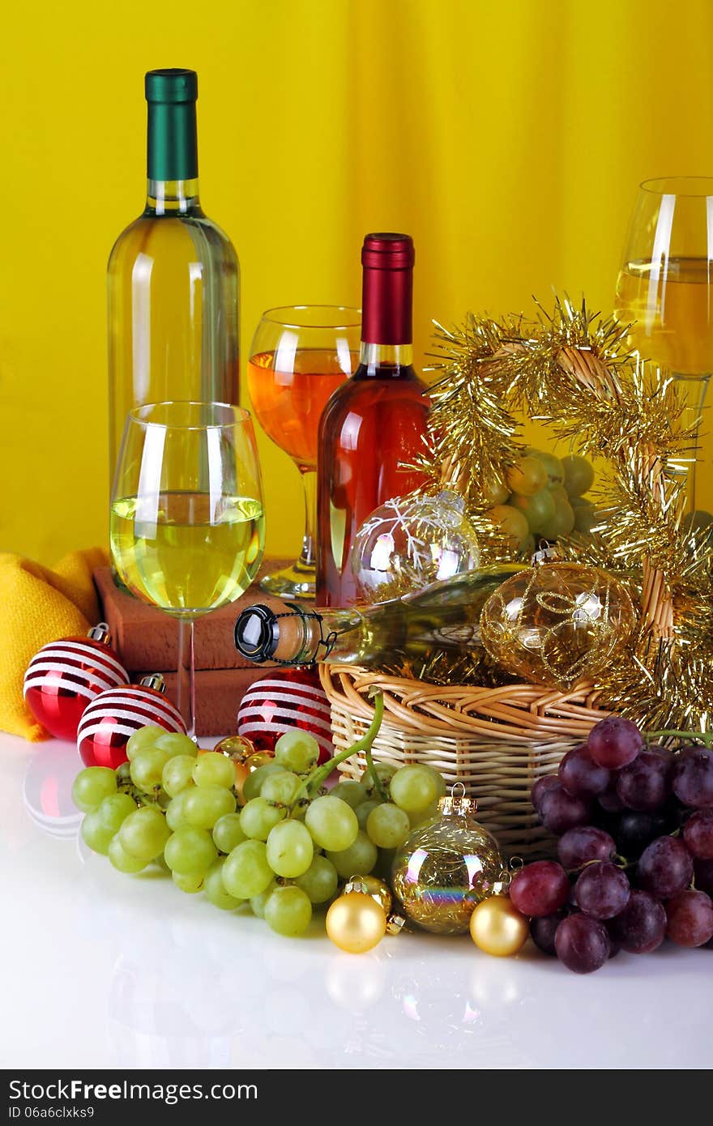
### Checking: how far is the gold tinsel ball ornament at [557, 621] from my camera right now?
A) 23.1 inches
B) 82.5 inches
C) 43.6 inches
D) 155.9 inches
C)

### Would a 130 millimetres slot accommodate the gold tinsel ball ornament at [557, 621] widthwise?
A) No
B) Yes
B)

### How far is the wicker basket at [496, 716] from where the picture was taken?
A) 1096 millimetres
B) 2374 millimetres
A)

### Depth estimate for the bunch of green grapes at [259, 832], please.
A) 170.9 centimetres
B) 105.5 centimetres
B)

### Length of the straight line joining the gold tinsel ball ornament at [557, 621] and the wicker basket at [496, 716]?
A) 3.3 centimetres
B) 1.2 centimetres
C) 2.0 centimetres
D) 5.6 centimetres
D)

